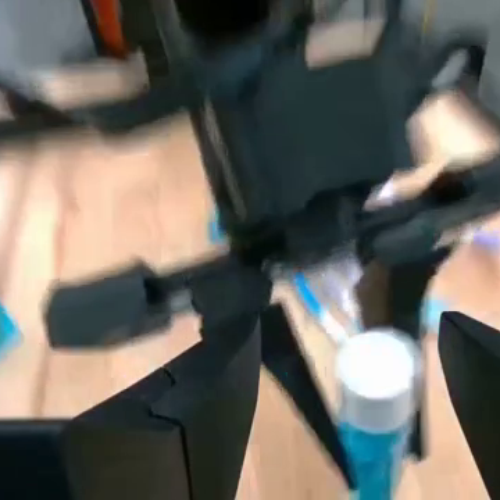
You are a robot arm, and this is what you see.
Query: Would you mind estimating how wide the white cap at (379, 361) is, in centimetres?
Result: ~2.2 centimetres.
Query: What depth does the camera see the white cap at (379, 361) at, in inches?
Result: ~4.9 inches.
